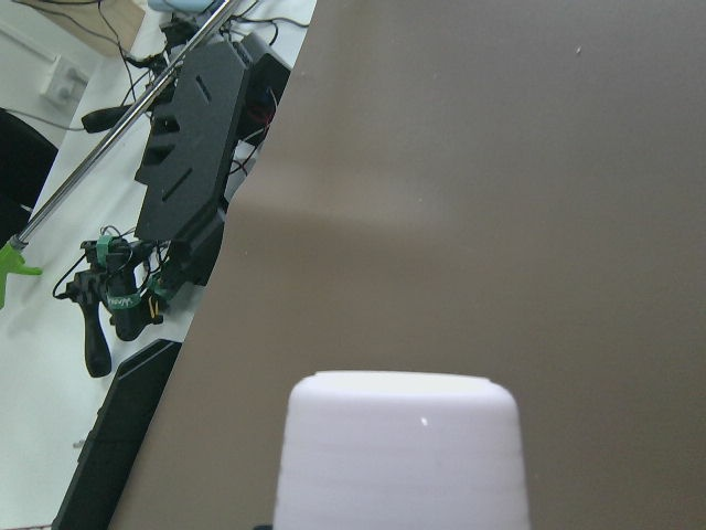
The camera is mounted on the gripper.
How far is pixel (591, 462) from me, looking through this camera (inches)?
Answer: Maybe 12.3 inches.
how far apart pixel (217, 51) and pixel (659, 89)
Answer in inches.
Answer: I get 17.7 inches.
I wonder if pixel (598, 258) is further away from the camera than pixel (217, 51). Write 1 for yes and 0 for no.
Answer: 0
